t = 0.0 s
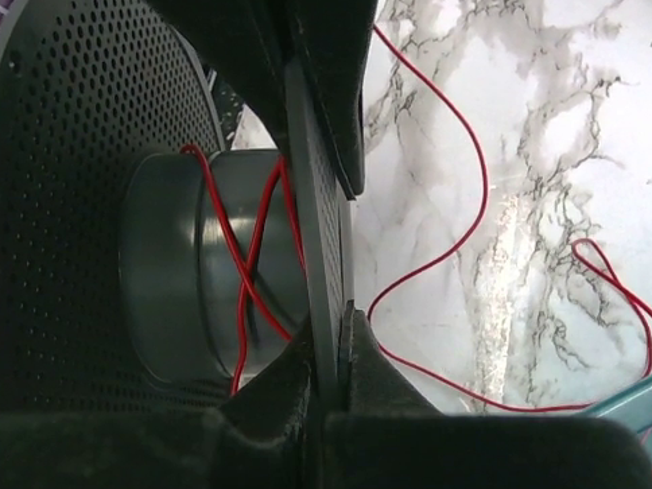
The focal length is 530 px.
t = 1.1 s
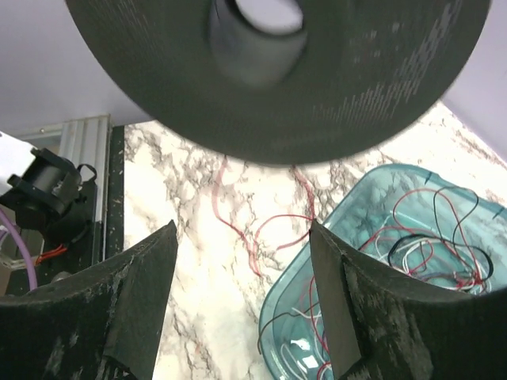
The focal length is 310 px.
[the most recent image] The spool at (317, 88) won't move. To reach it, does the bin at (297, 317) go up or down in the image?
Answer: up
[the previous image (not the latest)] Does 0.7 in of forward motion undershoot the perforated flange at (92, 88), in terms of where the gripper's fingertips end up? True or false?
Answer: True
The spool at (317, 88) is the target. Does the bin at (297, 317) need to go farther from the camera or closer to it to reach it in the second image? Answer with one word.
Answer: closer
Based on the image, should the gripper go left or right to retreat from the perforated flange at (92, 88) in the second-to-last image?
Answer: right
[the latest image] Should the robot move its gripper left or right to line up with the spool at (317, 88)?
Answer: right
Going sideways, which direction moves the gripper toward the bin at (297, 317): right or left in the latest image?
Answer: right
